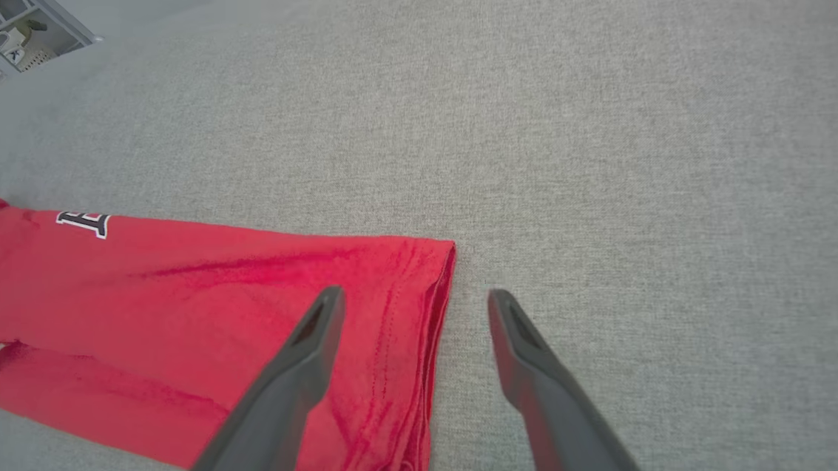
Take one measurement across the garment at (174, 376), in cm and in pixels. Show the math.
Actual span: about 13.3 cm
Opposite edges: (163, 461), (196, 222)
Span in pixels = sqrt((196 - 163)^2 + (461 - 222)^2) = 241 px
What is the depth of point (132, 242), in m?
0.225
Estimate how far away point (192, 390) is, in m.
0.188
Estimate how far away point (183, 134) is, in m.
0.265
